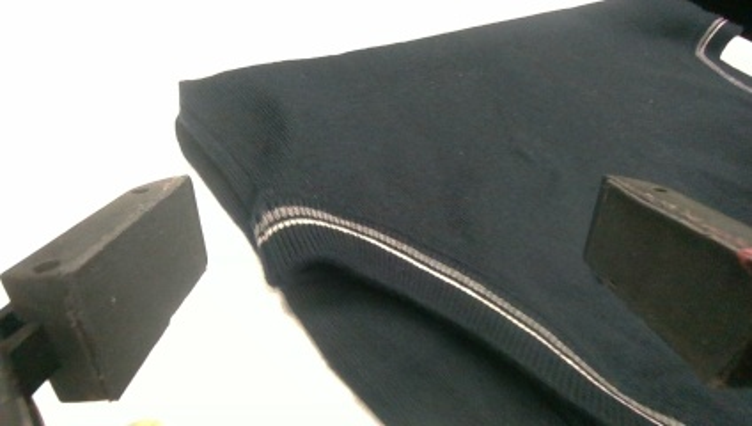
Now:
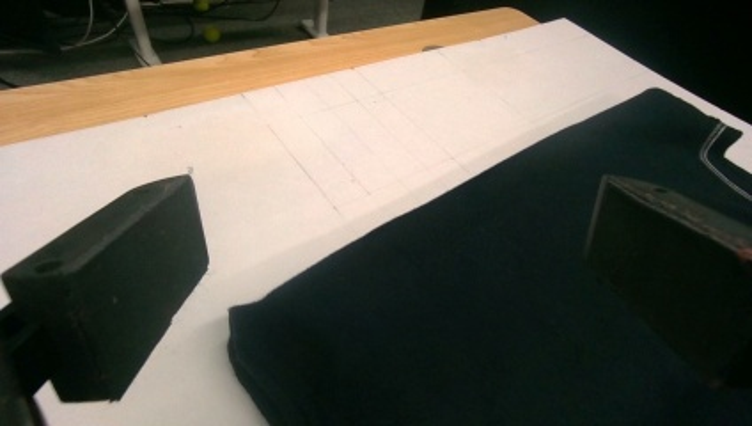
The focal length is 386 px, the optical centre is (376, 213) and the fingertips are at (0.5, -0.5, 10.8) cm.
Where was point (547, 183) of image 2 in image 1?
[533, 49]
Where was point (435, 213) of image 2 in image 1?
[411, 50]
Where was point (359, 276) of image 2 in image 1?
[324, 83]
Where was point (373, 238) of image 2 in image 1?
[342, 57]
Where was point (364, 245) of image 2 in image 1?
[332, 60]
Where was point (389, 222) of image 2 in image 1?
[360, 50]
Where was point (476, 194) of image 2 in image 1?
[457, 43]
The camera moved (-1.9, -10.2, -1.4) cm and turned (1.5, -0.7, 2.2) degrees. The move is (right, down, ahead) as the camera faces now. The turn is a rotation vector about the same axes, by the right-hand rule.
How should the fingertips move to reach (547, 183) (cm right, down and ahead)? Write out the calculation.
Match in image 1: (533, 49)
Lens distortion: small
With the camera's turn undone = (533, 49) rotated by (-1.5, 0.7, -2.2) degrees = (531, 54)
Parallax in y = 54 − 183 = -129 px
Pixels from centre = 54 − 213 = -159 px
Depth = (focal length × move down − pixels from centre × move ahead) ÷ parallax = (386 × (-10.2) − (-159) × (-1.4)) ÷ (-129) = (-3937.2 − 222.6) ÷ (-129) = -4159.8 ÷ (-129) = 32.2 cm
Right of the camera = (x − centre x) × depth ÷ focal length = (547 − 376) × 32.2 ÷ 386 = 14.3 cm
Down from the camera = (y − centre y) × depth ÷ focal length = (183 − 213) × 32.2 ÷ 386 = -2.5 cm
Offset = (right, down, depth) − fingertips = (14.3, -2.5, 32.2) − (0.5, -0.5, 10.8) = (13.8, -2.0, 21.4) cm
If I closed now, would that point be between the fingertips? no
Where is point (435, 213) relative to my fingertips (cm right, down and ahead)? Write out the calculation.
Match in image 1: (411, 50)
Lens distortion: small
With the camera's turn undone = (411, 50) rotated by (-1.5, 0.7, -2.2) degrees = (409, 60)
Parallax in y = 60 − 213 = -153 px
Pixels from centre = 60 − 213 = -153 px
Depth = (focal length × move down − pixels from centre × move ahead) ÷ parallax = (386 × (-10.2) − (-153) × (-1.4)) ÷ (-153) = (-3937.2 − 214.2) ÷ (-153) = -4151.4 ÷ (-153) = 27.1 cm
Right of the camera = (x − centre x) × depth ÷ focal length = (435 − 376) × 27.1 ÷ 386 = 4.1 cm
Down from the camera = (y − centre y) × depth ÷ focal length = (213 − 213) × 27.1 ÷ 386 = 0.0 cm
Offset = (right, down, depth) − fingertips = (4.1, 0.0, 27.1) − (0.5, -0.5, 10.8) = (3.6, 0.5, 16.3) cm
If I closed now, would that point be between the fingertips? no
